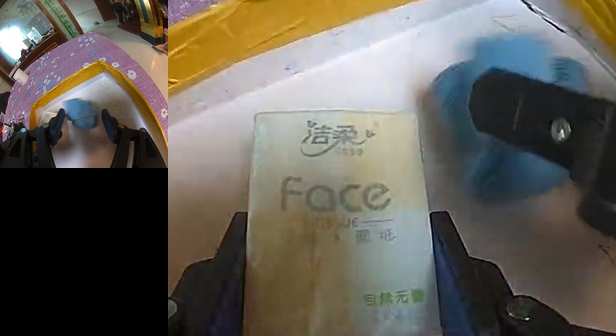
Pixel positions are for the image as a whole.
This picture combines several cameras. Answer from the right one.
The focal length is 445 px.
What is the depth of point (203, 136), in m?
0.163
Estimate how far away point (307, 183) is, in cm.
11.2
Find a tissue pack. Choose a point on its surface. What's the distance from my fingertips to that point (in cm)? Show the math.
Where the fingertips would meet: pixel (341, 222), depth ~ 13.1 cm
Tissue pack: pixel (341, 221), depth ~ 10.7 cm
Ahead = object depth - fingertip depth = 10.7 - 13.1 = -2.4 cm
Right of the fingertips ~ 0.0 cm
Down from the fingertips ~ -0.7 cm
Distance = sqrt(ahead**2 + right**2 + down**2) = sqrt((-2.4)**2 + 0.0**2 + (-0.7)**2) = 2.5 cm
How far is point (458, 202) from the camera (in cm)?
15.3
